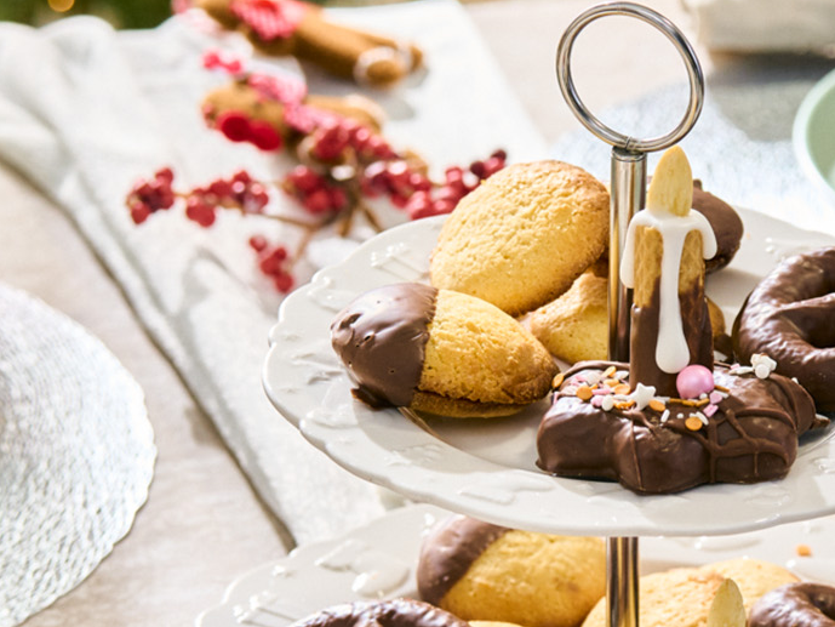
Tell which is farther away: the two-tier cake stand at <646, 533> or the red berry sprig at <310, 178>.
The more distant is the red berry sprig.
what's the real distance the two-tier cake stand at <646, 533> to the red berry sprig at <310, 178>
Around 0.378 m, point to point.
